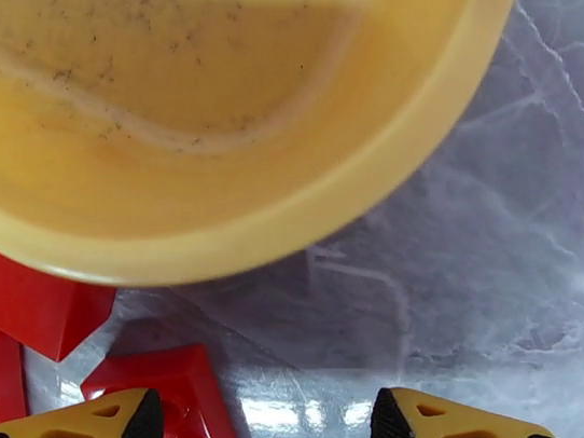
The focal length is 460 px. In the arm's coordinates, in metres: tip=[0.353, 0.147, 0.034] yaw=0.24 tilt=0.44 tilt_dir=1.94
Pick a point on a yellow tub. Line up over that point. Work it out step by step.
Yellow tub: pixel (146, 68)
Spot straight below the gripper: (278, 362)
Error right in the picture: about -0.032 m
Error up in the picture: about 0.078 m
Picture right, in the arm's axes = (cos(yaw), sin(yaw)) = (cos(0.24), sin(0.24)) = (0.971, 0.238)
Picture up, in the arm's axes = (-sin(yaw), cos(yaw)) = (-0.238, 0.971)
Move = error right * picture right + error up * picture up = -0.032 * (0.971, 0.238) + 0.078 * (-0.238, 0.971) = (-0.050, 0.068) m
Target = tip + move = (0.353, 0.147) + (-0.050, 0.068) = (0.303, 0.215) m
Distance to move = sqrt((-0.050)^2 + 0.068^2) = 0.084 m
Already lined up (within 0.02 m)? 0.084 >= 0.02, so no
